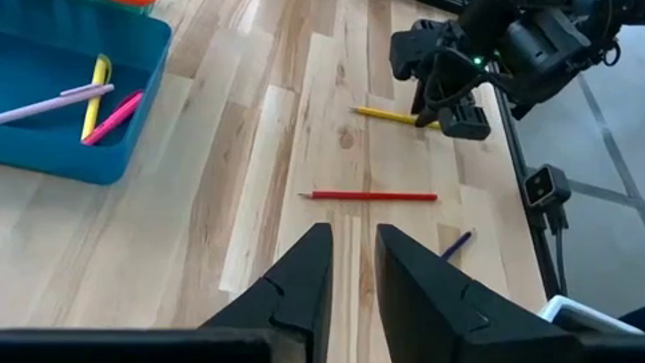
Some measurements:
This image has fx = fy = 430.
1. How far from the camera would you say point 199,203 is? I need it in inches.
That's 16.9 inches.
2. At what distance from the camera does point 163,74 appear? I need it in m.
Point 163,74 sits about 0.511 metres away.
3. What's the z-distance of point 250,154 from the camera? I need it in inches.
It's about 19.0 inches away.
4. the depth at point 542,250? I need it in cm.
Roughly 53.7 centimetres.
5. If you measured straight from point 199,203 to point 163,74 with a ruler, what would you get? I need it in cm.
roughly 18.4 centimetres
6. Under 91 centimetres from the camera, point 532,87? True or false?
true
